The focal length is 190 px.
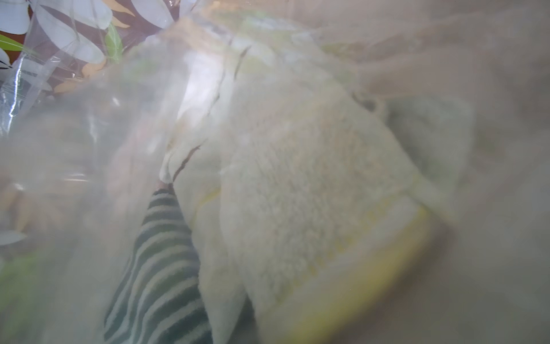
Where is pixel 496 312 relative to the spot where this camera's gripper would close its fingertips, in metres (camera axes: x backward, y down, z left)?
(0.021, 0.000, -0.086)

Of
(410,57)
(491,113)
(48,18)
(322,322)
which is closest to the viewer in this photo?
(322,322)

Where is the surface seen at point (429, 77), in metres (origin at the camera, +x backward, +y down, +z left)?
(-0.105, -0.048, -0.085)

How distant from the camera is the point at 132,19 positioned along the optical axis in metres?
0.42

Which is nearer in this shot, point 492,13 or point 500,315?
point 500,315

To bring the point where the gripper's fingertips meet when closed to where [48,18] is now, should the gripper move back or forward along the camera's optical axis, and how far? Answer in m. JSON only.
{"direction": "forward", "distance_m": 0.310}

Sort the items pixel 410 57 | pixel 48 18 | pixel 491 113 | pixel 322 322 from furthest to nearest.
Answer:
pixel 48 18 > pixel 410 57 > pixel 491 113 > pixel 322 322

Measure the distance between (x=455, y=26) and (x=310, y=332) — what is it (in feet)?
0.51

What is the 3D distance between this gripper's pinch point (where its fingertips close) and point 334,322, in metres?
0.04

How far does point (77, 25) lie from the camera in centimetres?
42.2

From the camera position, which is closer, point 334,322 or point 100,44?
point 334,322

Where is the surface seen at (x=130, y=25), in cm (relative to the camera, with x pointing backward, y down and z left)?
(-43.1, -30.6, 32.1)

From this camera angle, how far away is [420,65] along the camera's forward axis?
11.0 cm

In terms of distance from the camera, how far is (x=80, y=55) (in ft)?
1.57

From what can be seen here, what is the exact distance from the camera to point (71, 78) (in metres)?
0.53

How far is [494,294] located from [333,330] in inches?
2.67

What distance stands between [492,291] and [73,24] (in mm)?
716

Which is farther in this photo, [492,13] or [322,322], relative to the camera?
[492,13]

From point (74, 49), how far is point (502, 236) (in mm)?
754

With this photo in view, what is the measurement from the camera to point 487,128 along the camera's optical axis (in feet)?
0.28

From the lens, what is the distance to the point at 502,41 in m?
0.09

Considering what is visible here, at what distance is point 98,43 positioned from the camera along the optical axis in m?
0.46

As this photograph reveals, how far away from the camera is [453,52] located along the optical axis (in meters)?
0.10

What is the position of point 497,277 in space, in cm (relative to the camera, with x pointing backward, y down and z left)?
(-7.6, 3.9, -8.9)

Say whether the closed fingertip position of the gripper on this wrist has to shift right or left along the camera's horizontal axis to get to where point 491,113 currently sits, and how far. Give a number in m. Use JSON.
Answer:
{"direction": "right", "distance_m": 0.098}

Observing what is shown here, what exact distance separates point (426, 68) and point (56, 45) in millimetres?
726
